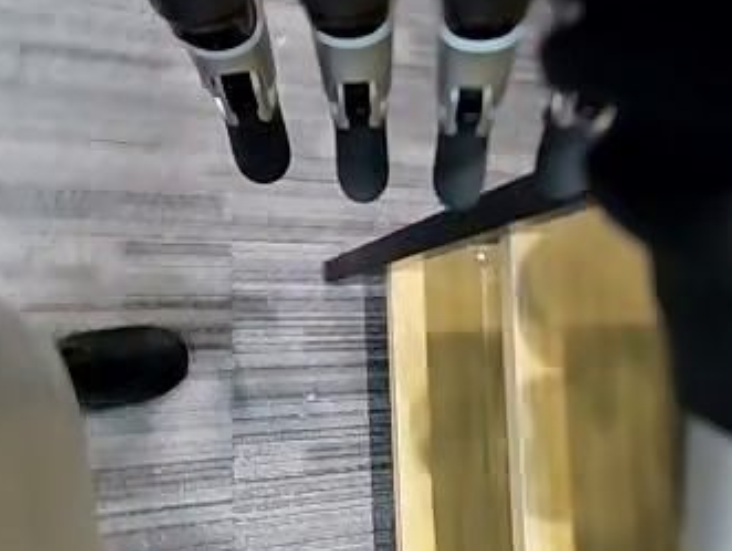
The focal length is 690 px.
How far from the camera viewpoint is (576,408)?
42.9 centimetres

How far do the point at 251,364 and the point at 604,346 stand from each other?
0.338 m

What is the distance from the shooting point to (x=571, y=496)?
0.420 m

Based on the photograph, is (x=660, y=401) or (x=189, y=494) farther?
(x=189, y=494)

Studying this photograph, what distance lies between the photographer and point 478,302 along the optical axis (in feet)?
2.024

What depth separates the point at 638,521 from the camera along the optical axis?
434mm

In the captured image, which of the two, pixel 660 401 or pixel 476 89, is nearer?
pixel 476 89

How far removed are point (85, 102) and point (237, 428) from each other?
1.008 ft

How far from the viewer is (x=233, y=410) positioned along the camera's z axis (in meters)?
0.643

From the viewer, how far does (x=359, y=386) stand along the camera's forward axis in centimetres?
68.6

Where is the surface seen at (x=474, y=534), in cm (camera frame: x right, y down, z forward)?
(9.6, 22.8, 59.4)

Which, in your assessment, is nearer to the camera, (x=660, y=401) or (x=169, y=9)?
(x=169, y=9)

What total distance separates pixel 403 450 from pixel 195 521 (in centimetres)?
19.1

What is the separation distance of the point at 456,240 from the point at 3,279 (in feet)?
1.238

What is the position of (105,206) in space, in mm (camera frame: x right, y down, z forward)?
(-216, -57, 626)

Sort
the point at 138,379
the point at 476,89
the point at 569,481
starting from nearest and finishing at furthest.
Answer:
1. the point at 476,89
2. the point at 569,481
3. the point at 138,379

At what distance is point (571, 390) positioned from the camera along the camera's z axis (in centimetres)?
43.0

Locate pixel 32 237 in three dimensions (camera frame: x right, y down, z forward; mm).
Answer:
(-265, -29, 606)

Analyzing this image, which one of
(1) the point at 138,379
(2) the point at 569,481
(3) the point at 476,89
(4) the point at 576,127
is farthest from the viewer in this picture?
(1) the point at 138,379

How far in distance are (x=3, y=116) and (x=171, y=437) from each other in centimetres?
29.4

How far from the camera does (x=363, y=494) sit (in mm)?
676

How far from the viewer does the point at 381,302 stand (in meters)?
0.702
